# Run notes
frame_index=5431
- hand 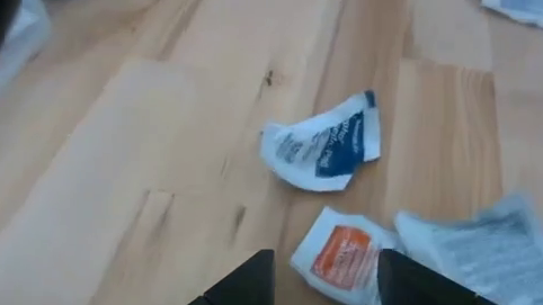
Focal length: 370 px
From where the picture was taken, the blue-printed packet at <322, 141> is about 14.3 cm away.
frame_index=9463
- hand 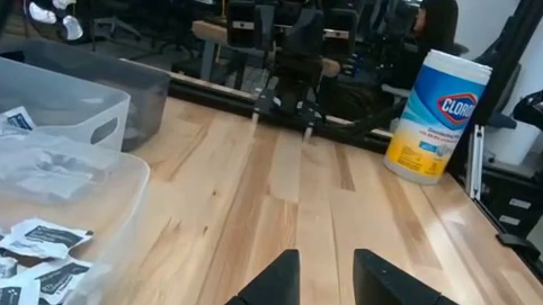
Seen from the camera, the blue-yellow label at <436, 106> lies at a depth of 59.0 cm.
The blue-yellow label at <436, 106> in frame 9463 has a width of 10.2 cm.
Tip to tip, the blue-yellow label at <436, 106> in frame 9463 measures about 16.2 cm.
